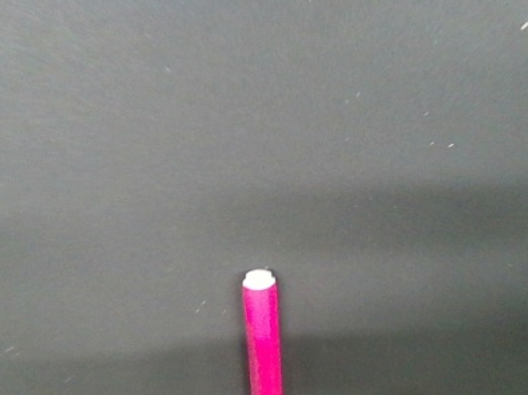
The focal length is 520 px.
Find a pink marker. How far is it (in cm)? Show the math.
Pixel: (264, 379)
Opposite edges: (250, 391), (282, 390)
Size in pixels = sqrt((282 - 250)^2 + (391 - 390)^2) = 32 px
Physical size ≈ 1.6 cm
Distance from the camera = focal length * physical size / size in pixels = 520 * 1.6 / 32 = 26.0 cm
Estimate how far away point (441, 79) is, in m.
0.225
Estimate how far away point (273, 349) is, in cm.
24.8
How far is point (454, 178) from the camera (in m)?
0.237
